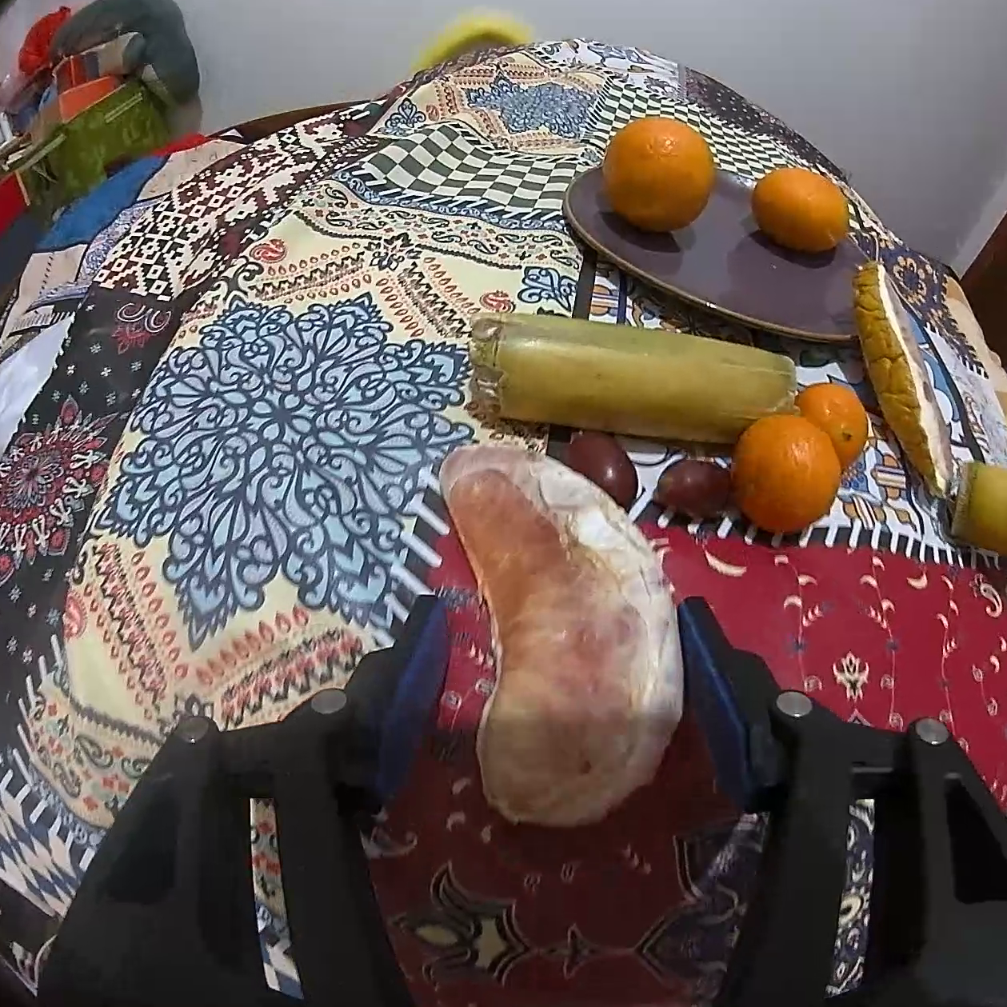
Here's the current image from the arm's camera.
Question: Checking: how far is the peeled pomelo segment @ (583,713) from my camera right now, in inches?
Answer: 3.8 in.

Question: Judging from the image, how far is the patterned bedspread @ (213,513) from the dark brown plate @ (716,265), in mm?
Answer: 251 mm.

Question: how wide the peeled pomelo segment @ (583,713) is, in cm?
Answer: 4.3 cm.

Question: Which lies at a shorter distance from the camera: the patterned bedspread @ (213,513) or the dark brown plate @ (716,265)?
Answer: The patterned bedspread.

